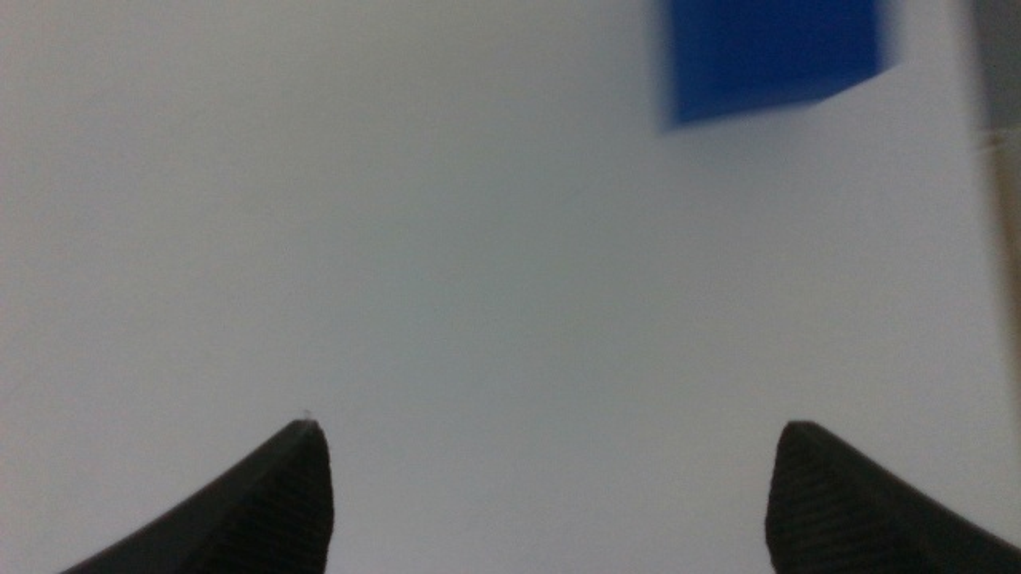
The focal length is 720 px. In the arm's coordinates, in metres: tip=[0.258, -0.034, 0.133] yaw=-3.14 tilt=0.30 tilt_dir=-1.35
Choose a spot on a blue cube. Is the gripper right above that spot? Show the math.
Blue cube: pixel (772, 58)
Spot straight below the gripper: (555, 350)
Gap right in the image ≈ 0.055 m
Gap up in the image ≈ 0.087 m
Image right, in the arm's axes = (cos(yaw), sin(yaw)) = (cos(-3.14), sin(-3.14)) = (-1.000, -0.002)
Image up, in the arm's axes = (-sin(yaw), cos(yaw)) = (0.002, -1.000)
Move = gap right * image right + gap up * image up = 0.055 * (-1.000, -0.002) + 0.087 * (0.002, -1.000) = (-0.055, -0.087) m
Goal = tip + move = (0.258, -0.034) + (-0.055, -0.087) = (0.203, -0.121) m
Length of the move = sqrt((-0.055)^2 + (-0.087)^2) = 0.103 m
Lined up (within 0.02 m)? 0.103 >= 0.02, so no
